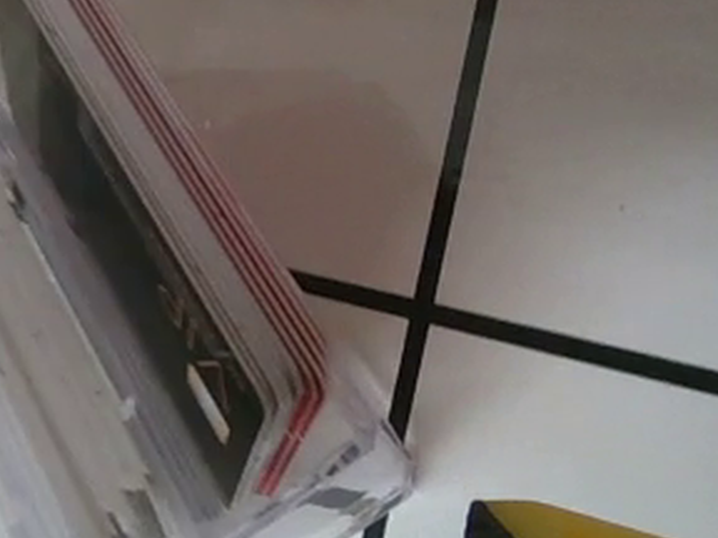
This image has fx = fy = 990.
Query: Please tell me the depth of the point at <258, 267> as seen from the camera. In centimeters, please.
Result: 11.9 cm
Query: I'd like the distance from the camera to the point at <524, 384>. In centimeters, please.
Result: 17.9 cm
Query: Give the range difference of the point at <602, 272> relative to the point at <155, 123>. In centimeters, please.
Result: 5.0 cm
